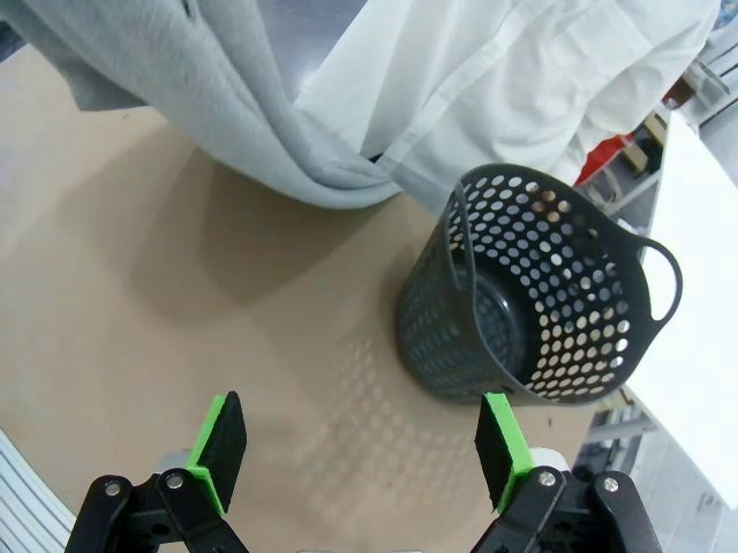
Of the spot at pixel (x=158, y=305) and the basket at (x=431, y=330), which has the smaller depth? The basket at (x=431, y=330).
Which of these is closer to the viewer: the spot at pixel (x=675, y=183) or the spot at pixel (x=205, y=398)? The spot at pixel (x=205, y=398).
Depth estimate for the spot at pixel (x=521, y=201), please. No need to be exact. Around 17 inches.
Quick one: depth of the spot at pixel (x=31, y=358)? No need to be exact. Around 14 inches.
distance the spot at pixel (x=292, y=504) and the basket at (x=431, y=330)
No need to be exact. Around 9 inches.
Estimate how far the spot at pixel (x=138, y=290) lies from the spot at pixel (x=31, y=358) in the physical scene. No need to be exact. Around 6 inches.
